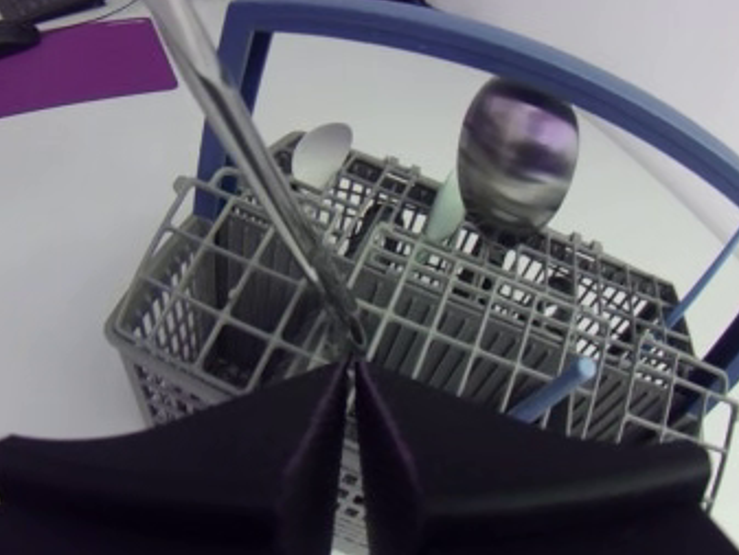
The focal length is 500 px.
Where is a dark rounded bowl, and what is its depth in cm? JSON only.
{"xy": [516, 156], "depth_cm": 15.3}
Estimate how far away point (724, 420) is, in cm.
31.2
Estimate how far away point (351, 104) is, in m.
0.545
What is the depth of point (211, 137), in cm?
16.9
